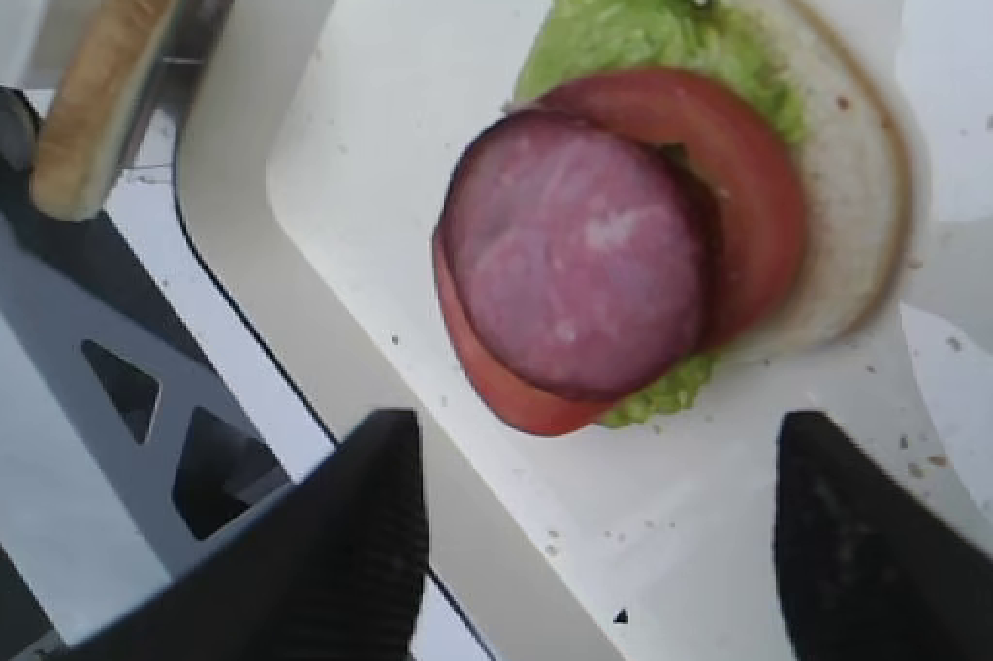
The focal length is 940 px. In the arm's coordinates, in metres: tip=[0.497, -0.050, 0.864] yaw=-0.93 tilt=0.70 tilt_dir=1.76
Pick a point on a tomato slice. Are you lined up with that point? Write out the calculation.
Tomato slice: at (660, 107)
Going straight down, the gripper lands at: (864, 356)
Offset right in the picture ≈ -0.027 m
Offset up in the picture ≈ 0.049 m
Picture right, in the arm's axes = (cos(yaw), sin(yaw)) = (cos(-0.93), sin(-0.93)) = (0.598, -0.802)
Picture up, in the arm's axes = (-sin(yaw), cos(yaw)) = (0.802, 0.598)
Move = offset right × picture right + offset up × picture up = -0.027 × (0.598, -0.802) + 0.049 × (0.802, 0.598) = (0.023, 0.051) m
Target = tip + move = (0.497, -0.050) + (0.023, 0.051) = (0.520, 0.001) m
Length of the move = √(0.023² + 0.051²) = 0.056 m
Lined up (within 0.02 m)? 0.056 ≥ 0.02, so no
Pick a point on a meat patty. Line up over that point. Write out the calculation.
Meat patty: at (573, 231)
Going straight down, the gripper lands at: (864, 356)
Offset right in the picture ≈ -0.039 m
Offset up in the picture ≈ 0.026 m
Picture right, in the arm's axes = (cos(yaw), sin(yaw)) = (cos(-0.93), sin(-0.93)) = (0.598, -0.802)
Picture up, in the arm's axes = (-sin(yaw), cos(yaw)) = (0.802, 0.598)
Move = offset right × picture right + offset up × picture up = -0.039 × (0.598, -0.802) + 0.026 × (0.802, 0.598) = (-0.002, 0.047) m
Target = tip + move = (0.497, -0.050) + (-0.002, 0.047) = (0.495, -0.003) m
Length of the move = √((-0.002)² + 0.047²) = 0.047 m
Lined up already (within 0.02 m)? 0.047 ≥ 0.02, so no
